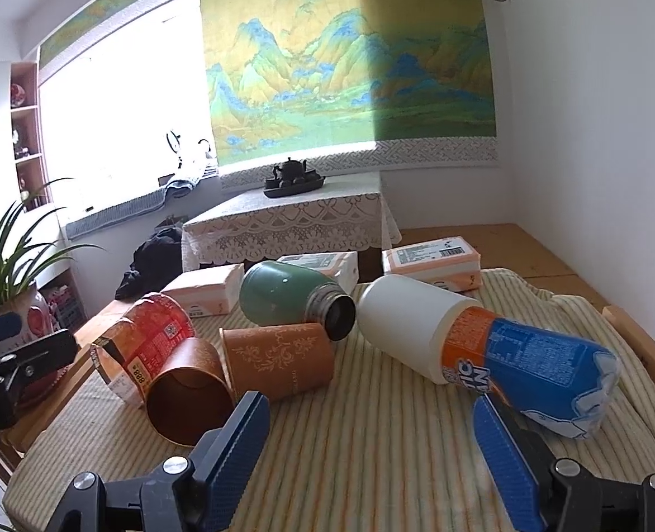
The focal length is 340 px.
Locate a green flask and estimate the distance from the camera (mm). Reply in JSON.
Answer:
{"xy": [293, 300], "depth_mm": 320}

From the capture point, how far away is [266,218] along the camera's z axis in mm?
1109

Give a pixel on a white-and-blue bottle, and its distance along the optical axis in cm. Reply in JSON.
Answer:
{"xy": [486, 356], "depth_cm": 20.7}

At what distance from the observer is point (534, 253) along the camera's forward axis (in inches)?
49.24

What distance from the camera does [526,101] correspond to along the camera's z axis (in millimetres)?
1256

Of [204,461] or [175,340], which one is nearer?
[204,461]

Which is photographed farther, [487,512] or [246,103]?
[246,103]

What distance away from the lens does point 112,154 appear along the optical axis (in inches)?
85.71

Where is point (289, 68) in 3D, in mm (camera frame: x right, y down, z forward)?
(-216, -998, 1531)

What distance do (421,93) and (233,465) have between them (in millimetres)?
1743

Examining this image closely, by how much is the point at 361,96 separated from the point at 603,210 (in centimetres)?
119.3

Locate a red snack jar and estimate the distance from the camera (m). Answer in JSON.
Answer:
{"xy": [145, 342], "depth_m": 0.284}

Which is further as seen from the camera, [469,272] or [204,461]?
[469,272]

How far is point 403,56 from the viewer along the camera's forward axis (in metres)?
1.435

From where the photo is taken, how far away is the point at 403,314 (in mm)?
264

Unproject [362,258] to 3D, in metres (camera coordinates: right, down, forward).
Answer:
(0.113, -0.025, 1.125)

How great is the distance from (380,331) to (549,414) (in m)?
0.152

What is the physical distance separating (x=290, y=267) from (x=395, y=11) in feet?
5.397

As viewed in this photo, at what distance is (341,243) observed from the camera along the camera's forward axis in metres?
1.097

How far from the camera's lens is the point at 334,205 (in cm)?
106.0
